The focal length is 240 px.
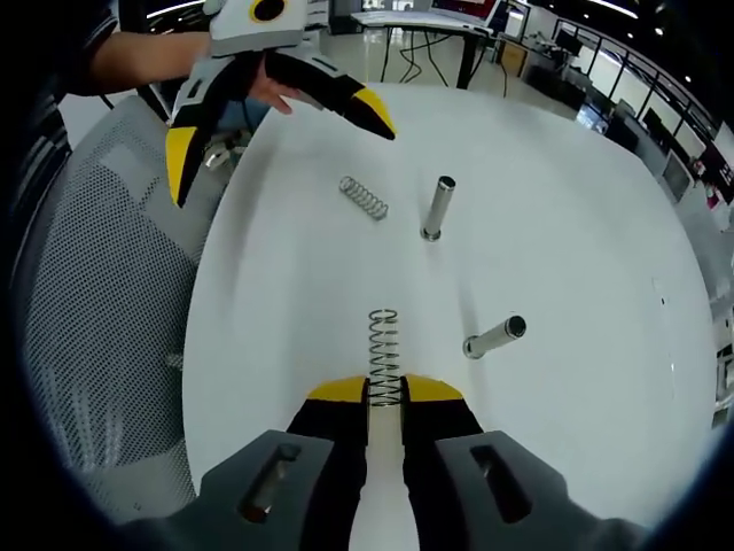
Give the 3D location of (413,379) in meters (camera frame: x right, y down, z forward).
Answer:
(0.017, 0.050, 0.104)

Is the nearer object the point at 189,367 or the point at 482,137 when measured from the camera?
the point at 189,367

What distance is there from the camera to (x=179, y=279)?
170 mm

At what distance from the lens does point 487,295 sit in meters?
0.170

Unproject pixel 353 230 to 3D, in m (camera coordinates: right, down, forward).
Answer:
(-0.019, -0.033, 0.195)

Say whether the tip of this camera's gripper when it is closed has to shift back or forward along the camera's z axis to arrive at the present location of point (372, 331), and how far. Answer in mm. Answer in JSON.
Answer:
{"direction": "forward", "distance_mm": 30}

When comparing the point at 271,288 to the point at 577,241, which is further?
the point at 577,241

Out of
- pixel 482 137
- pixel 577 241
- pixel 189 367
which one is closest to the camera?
pixel 189 367

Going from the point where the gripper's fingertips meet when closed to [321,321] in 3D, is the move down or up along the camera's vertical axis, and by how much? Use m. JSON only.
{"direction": "up", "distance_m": 0.027}

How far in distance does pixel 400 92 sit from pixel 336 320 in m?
0.399

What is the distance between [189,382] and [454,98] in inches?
21.25

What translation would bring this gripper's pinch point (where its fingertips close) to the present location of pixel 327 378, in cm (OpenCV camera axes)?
(-3.6, 0.7, 1.6)

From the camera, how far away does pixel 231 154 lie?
1260mm

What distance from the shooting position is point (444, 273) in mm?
178

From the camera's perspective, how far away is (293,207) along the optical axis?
207 millimetres

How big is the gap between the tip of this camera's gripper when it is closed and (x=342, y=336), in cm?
4.4

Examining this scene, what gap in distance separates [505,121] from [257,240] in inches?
16.47

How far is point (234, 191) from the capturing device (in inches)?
8.64

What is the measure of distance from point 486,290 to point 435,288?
42mm

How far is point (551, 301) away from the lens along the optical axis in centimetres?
16.8

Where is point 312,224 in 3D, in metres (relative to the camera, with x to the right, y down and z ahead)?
(-0.055, -0.039, 0.197)

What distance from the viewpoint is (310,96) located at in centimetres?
16.4

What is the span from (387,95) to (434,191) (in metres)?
0.248

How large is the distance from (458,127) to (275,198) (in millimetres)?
259

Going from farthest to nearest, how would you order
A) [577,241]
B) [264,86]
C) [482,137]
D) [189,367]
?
[482,137] > [577,241] > [264,86] > [189,367]

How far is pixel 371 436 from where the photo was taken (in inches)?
4.88

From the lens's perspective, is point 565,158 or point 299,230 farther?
point 565,158
